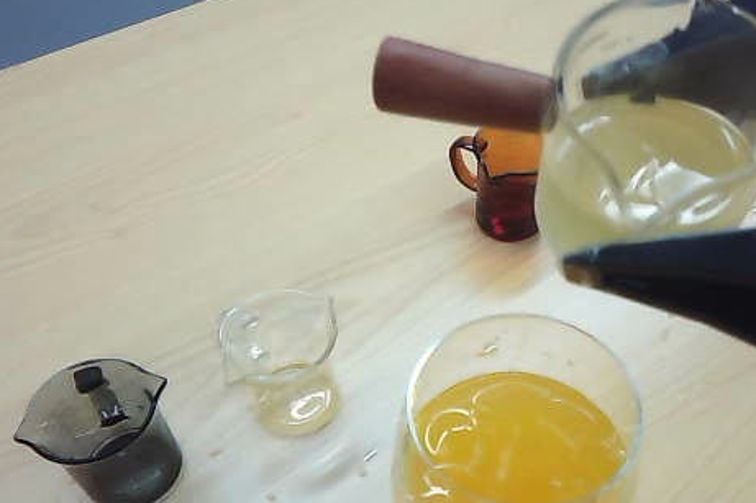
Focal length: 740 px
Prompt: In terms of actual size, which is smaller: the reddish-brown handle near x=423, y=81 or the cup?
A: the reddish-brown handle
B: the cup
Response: A

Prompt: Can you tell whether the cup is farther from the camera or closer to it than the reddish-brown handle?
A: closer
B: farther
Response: B

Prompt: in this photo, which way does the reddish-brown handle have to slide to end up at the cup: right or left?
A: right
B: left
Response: B

